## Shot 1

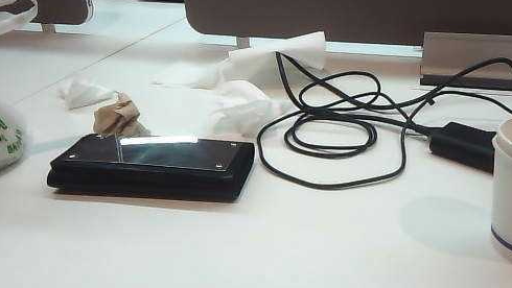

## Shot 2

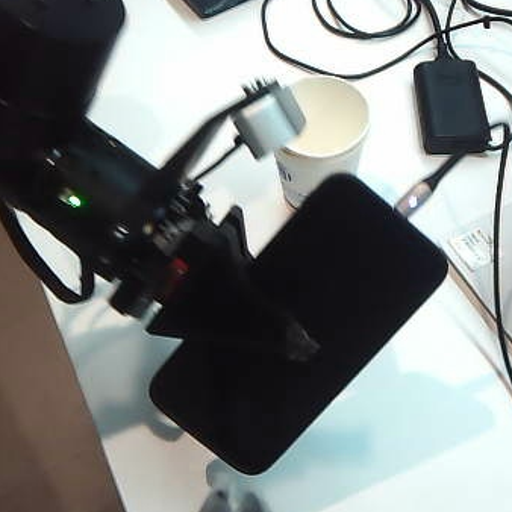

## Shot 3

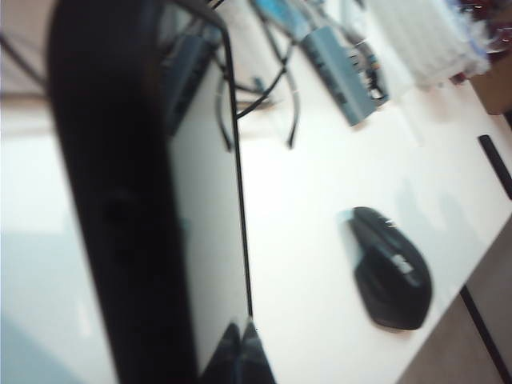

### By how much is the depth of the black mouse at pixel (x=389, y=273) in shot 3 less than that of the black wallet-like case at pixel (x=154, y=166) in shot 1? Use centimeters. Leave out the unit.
11.1

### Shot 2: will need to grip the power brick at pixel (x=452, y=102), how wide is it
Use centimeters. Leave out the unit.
5.4

